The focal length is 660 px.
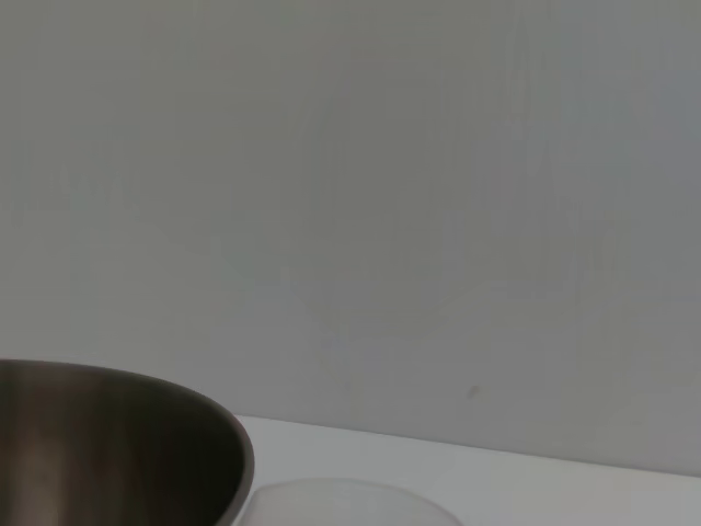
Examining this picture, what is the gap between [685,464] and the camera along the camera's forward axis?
1.377 ft

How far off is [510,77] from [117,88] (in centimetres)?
26.4

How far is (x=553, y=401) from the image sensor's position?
433mm

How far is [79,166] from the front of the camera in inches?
18.94

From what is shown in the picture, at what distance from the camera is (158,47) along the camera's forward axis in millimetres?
447

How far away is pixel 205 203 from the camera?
18.22 inches

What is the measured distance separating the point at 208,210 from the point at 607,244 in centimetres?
26.3

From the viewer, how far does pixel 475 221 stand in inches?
16.58

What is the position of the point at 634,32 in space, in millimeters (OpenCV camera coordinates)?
(156, -131, 377)

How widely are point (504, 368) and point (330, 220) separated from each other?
151 mm

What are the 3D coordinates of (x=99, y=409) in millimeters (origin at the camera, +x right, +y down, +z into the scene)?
(-99, 55, 256)

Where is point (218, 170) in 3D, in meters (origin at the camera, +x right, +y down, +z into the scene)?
(-0.096, -0.065, 0.455)

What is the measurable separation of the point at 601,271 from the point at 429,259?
10.6 cm

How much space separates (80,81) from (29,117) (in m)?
0.05

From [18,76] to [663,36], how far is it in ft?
1.40

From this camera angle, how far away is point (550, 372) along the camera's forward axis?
0.43 m

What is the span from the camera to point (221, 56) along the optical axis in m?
0.44

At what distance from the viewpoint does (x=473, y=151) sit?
41.2 cm
